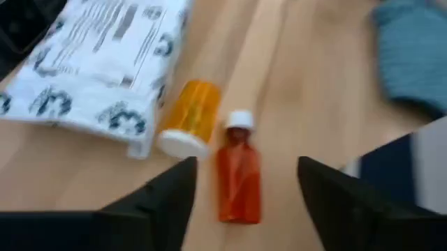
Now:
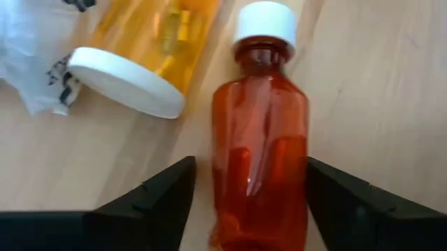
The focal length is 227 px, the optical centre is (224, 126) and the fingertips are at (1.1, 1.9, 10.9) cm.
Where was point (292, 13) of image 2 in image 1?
[251, 115]
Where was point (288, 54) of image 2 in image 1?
[250, 133]
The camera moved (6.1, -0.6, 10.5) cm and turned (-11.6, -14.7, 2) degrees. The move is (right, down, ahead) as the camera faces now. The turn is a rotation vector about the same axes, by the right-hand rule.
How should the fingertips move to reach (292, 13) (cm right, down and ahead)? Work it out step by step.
In image 1: (251, 115)
Lens distortion: small
Without the rotation = (251, 115) rotated by (11.6, 14.7, -2) degrees = (314, 63)
Disparity in y = 63 - 13 = 50 px
Pixels from centre = 63 - 126 = -63 px
Depth = (focal length * move down - pixels from centre * move ahead) / disparity = (227 * (-0.6) - (-63) * 10.5) / 50 = (-136.2 - (-661.5)) / 50 = 525.3 / 50 = 10.5 cm
Right of the camera = (x - centre x) * depth / focal length = (292 - 224) * 10.5 / 227 = 3.1 cm
Down from the camera = (y - centre y) * depth / focal length = (13 - 126) * 10.5 / 227 = -5.2 cm
Offset = (right, down, depth) - fingertips = (3.1, -5.2, 10.5) - (1.1, 1.9, 10.9) = (2.0, -7.1, -0.4) cm
Would the fingertips close on that exact spot? no
